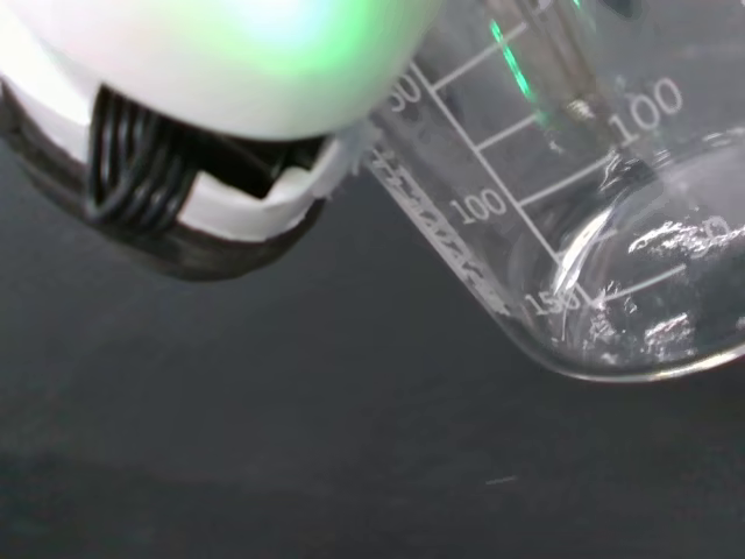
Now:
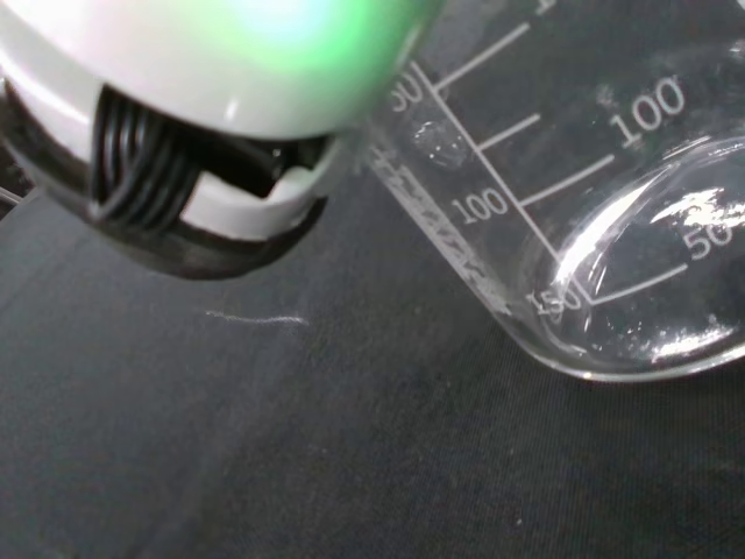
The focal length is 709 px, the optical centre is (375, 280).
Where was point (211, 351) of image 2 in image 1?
[83, 262]
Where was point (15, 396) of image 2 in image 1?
out of view
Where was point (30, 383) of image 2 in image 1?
out of view
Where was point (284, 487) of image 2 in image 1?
[148, 370]
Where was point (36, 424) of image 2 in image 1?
out of view
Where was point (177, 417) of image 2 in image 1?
[56, 309]
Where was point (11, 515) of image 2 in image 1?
out of view
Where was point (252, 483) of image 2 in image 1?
[123, 365]
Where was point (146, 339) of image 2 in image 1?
[16, 236]
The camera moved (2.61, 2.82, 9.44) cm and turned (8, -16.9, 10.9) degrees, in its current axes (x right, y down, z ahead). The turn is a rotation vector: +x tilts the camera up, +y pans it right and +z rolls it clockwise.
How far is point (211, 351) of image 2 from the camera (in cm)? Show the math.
Same point in image 1: (83, 262)
Lens distortion: small
Corrected for the turn = (83, 262) rotated by (-8, 16.9, -10.9) degrees = (315, 392)
Disparity in x = 315 - 211 = 104 px
Pixels from centre = 315 - 375 = -60 px
Depth = (focal length * move right - pixels from centre * move ahead) / disparity = (709 * 2.61 - (-60) * 9.44) / 104 = (1850.49 - (-566.4)) / 104 = 2416.89 / 104 = 23.2 cm
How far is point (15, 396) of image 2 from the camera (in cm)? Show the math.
Same point in image 1: out of view, so can't triangulate
Depth by eye ≈ 29.6 cm
